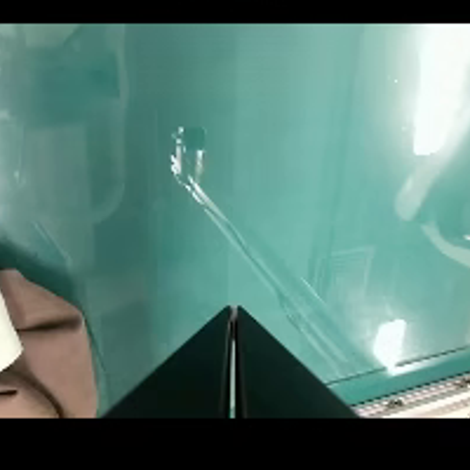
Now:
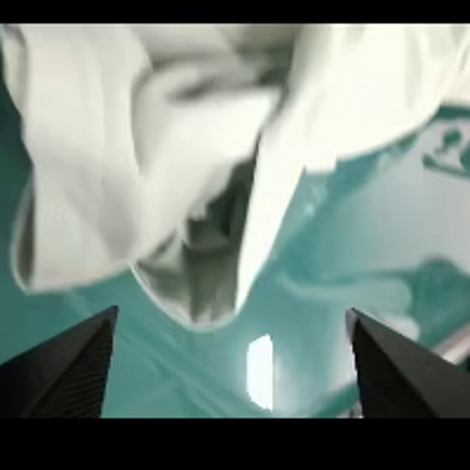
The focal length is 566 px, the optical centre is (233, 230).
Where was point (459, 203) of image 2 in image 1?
out of view
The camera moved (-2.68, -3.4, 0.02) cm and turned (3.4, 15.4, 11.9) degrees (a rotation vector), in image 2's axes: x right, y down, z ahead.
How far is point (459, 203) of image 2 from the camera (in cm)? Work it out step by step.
Match in image 1: out of view, so can't triangulate
Depth by eye: about 49.4 cm
